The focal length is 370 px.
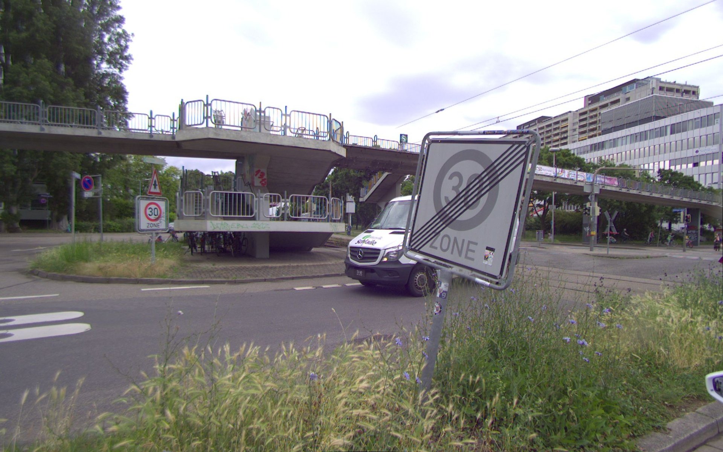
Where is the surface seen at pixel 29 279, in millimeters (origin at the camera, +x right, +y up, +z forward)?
(-8294, -1205, 9177)

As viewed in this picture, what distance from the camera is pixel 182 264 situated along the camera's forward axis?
37.7 feet

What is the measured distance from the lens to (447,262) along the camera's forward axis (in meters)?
2.45

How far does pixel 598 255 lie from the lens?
18.3 m

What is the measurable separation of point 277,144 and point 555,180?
93.7 feet

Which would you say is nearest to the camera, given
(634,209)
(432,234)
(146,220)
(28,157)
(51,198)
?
(432,234)

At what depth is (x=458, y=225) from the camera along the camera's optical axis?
7.97 ft

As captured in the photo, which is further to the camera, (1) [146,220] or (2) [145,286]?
(1) [146,220]

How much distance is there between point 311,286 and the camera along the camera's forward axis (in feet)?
29.0

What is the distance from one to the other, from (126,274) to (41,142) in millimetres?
13998

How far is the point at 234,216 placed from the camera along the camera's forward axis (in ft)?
47.2

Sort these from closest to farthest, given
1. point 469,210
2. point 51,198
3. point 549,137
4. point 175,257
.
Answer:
point 549,137
point 469,210
point 175,257
point 51,198

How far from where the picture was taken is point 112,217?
1631 inches

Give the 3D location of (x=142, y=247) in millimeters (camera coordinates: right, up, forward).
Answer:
(-7971, -637, 13301)

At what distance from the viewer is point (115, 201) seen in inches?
1916

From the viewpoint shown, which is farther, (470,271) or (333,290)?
(470,271)

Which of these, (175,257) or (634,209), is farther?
(634,209)

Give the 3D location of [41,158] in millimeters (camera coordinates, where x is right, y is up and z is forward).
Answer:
(-31150, 6493, 35743)

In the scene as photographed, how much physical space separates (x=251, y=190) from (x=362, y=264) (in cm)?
807

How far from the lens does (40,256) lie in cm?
1086

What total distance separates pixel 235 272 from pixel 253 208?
9.42 feet

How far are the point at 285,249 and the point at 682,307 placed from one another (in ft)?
48.9

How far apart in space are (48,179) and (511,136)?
5106cm
